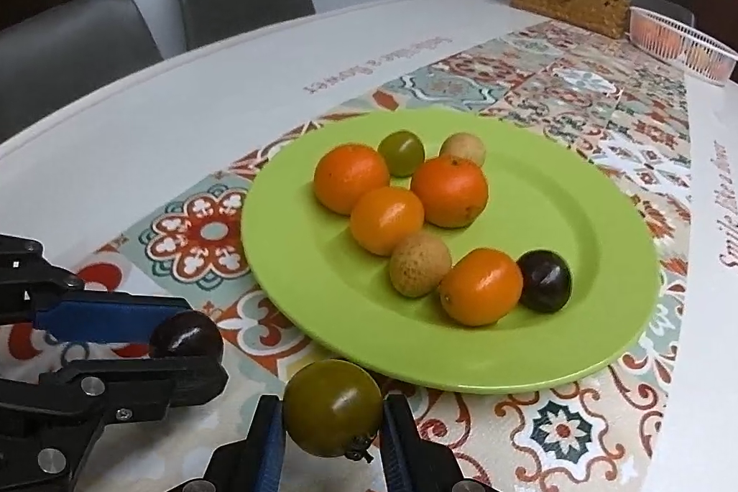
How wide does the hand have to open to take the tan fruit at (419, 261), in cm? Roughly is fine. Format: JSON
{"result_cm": 2}
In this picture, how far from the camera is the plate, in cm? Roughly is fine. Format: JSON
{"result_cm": 24}
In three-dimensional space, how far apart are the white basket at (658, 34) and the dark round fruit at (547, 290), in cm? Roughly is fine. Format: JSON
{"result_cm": 78}
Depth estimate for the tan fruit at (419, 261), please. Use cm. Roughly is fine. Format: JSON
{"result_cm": 18}
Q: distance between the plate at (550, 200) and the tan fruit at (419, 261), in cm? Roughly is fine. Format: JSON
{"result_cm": 12}
